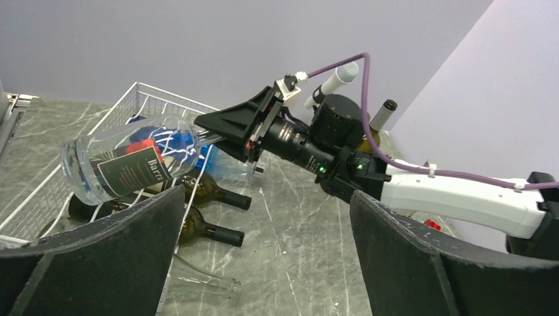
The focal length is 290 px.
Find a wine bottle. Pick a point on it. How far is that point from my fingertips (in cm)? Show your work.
Where the fingertips would meet: pixel (267, 193), depth ≈ 14.9 cm
Wine bottle: pixel (121, 159), depth ≈ 33.2 cm
Forward = object depth - fingertip depth = 33.2 - 14.9 = 18.3 cm
Right of the fingertips ≈ -17.8 cm
Down from the fingertips ≈ -1.8 cm
Straight-line distance = sqrt(forward^2 + right^2 + down^2) = sqrt(18.3^2 + (-17.8)^2 + (-1.8)^2) = 25.6 cm
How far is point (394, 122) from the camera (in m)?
1.120
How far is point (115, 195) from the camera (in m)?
0.347
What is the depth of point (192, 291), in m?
0.489
